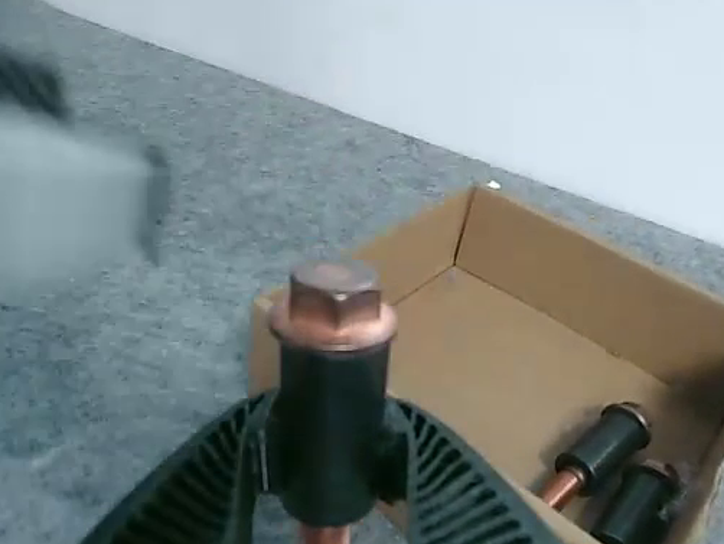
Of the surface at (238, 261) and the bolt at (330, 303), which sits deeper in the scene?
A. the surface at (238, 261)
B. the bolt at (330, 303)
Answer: A
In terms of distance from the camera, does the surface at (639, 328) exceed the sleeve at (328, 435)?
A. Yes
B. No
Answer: A
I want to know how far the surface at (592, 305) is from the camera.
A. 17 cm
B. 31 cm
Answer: B
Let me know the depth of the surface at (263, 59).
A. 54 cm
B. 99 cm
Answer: A
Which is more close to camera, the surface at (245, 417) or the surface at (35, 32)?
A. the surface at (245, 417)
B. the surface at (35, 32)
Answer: A
